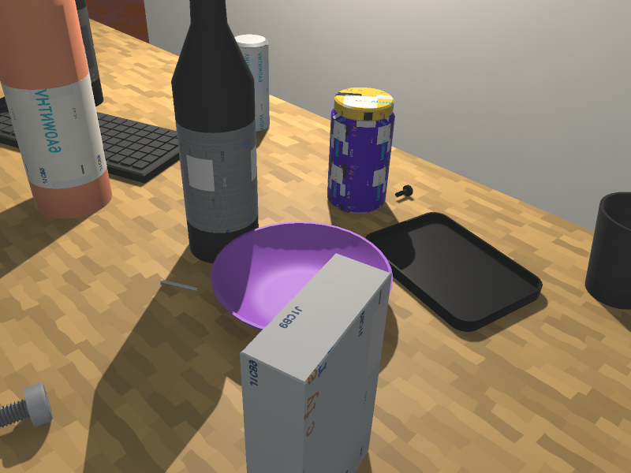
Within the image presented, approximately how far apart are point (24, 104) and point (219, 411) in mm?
380

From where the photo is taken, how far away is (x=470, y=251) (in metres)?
0.65

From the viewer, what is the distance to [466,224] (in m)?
0.70

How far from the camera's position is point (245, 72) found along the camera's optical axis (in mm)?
530

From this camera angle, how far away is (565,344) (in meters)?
0.54

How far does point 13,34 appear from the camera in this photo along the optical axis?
56.1 centimetres

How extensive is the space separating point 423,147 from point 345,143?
527mm

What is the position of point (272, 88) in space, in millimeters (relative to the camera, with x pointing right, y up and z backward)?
(-103, 353, -1402)

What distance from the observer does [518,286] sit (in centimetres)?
59.9

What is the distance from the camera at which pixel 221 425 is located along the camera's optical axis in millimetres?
452

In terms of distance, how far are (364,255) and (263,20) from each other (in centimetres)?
90.9

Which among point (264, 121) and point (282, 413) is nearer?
point (282, 413)

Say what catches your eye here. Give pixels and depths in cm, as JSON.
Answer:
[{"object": "box", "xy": [316, 374], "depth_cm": 28.1}, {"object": "jar", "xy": [360, 149], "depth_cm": 65.4}, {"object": "tray", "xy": [455, 270], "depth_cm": 61.7}]

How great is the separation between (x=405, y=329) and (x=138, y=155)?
1.443 ft

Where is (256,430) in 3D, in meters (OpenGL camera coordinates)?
(-0.031, -0.103, -0.313)

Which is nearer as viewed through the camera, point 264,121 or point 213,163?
point 213,163

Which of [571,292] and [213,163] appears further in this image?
[571,292]

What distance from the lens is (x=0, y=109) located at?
891 mm
